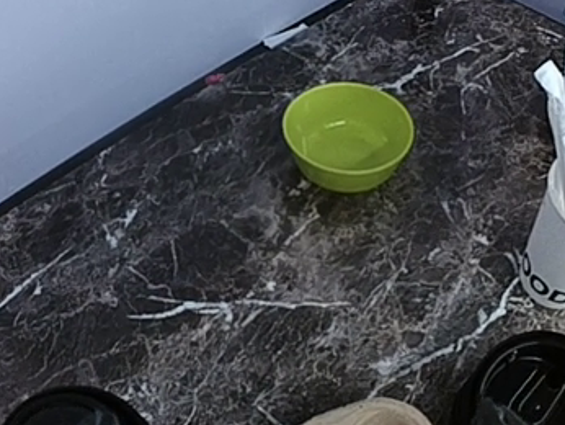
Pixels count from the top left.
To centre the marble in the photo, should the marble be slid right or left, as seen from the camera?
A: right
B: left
A: right
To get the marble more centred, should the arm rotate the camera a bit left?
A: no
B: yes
B: yes
